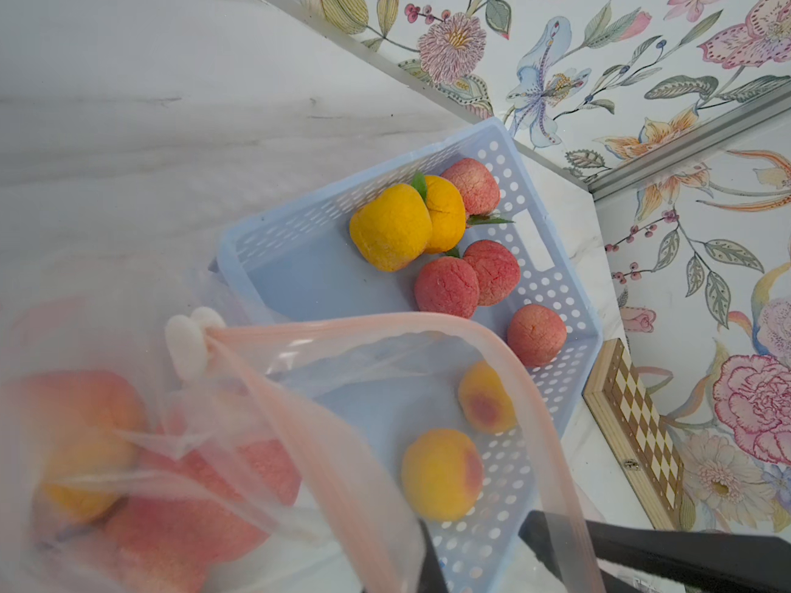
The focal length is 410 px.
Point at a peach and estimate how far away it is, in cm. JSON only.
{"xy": [439, 463], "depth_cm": 29.5}
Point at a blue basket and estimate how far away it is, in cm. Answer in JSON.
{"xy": [289, 263], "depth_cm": 30.1}
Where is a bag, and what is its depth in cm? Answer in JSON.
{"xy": [111, 514], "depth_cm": 18.1}
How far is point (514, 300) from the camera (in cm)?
47.0
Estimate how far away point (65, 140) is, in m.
0.232
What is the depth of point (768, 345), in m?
0.629
